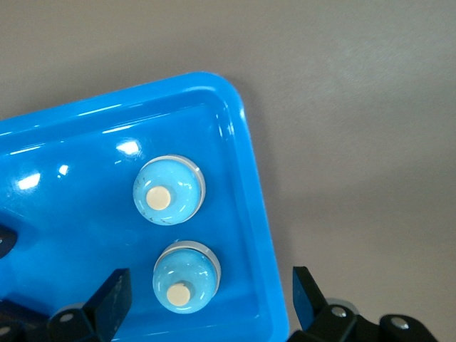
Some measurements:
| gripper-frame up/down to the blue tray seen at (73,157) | 6cm up |
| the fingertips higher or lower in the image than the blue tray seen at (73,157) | lower |
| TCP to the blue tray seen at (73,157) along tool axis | 11cm |
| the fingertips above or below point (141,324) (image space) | above |
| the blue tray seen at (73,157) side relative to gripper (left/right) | left |
